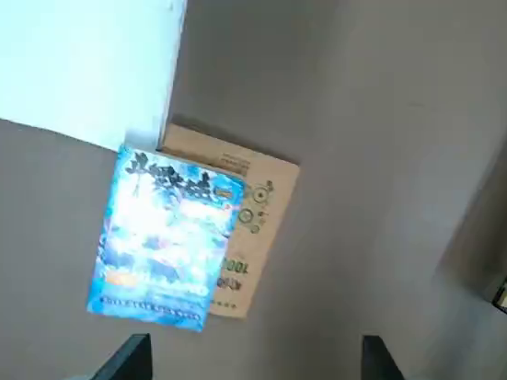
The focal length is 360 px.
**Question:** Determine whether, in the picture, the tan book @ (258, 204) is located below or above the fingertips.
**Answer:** above

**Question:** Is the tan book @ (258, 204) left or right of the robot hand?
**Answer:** left

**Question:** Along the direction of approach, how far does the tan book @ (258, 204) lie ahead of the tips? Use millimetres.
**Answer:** 313 millimetres

